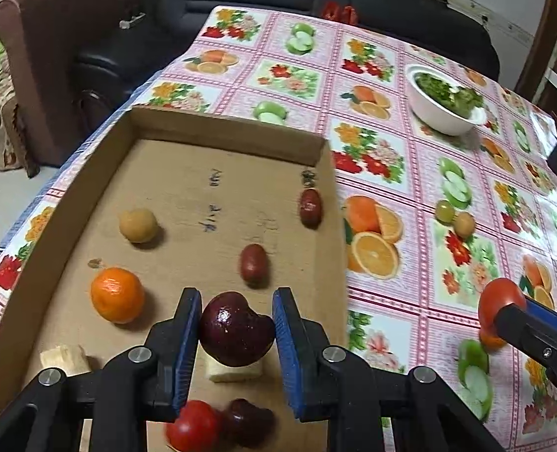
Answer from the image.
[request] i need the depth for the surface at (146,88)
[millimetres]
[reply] 366 mm
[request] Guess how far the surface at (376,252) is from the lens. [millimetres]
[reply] 259 mm
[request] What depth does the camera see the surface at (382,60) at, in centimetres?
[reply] 46.7 cm
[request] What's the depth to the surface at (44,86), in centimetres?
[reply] 87.8 cm
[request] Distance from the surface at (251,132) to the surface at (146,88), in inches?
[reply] 8.0 in
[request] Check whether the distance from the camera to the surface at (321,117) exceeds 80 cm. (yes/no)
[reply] no
